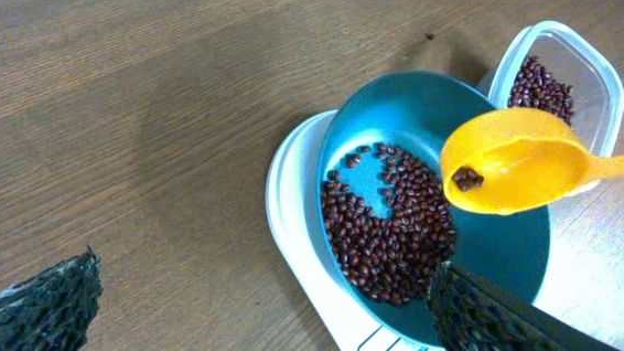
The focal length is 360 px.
Prompt: Give the fingertip-relative position of the scale near (361,334), gripper frame. Report lengths in centimeters. A rough figure will do. Number only. Count right and up and forward as positive.
Response: (7, -16, 11)

Prompt: How far must the arm move sideways so the gripper is aligned with the yellow scoop near (517,145)? Report lengths in centimeters. A rough figure will do. Number only. Use signs: + is right.
Response: 13

Prompt: If the hand keeps moving straight where it points, how far until the fingertips are level with the yellow scoop near (517,145)? Report lengths in centimeters. A rough figure will do. Number only.
Response: 10

Prompt: Tell me the along-axis distance from the gripper's tips to the teal bowl near (409,108). Report lengths in centimeters. A rough figure will do. Number only.
Response: 19

Prompt: Is the teal bowl near (409,108) to the gripper's left or to its right?
Response: right

